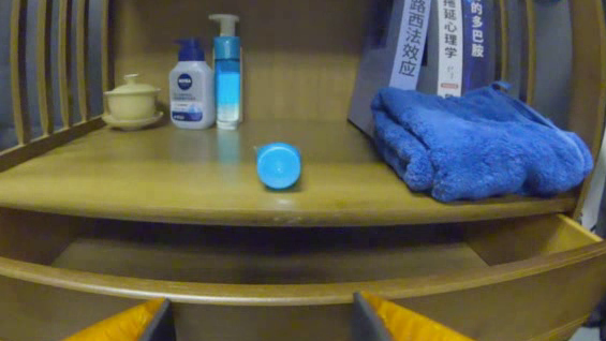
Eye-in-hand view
the point at (17, 77) observed depth:
25.2 cm
distance between the point at (335, 77) and the point at (49, 310):
52.3 cm
the point at (547, 221)/the point at (49, 310) closer to camera:
the point at (49, 310)
spatial distance the point at (231, 172) to the point at (17, 77):
24.8 cm
range to the point at (231, 172):
28.8 cm
camera range to the point at (474, 306):
15.9 cm
3D dist the point at (474, 306) to the point at (547, 221):
16.4 cm
the point at (335, 77) depth (from camera):
55.0 cm
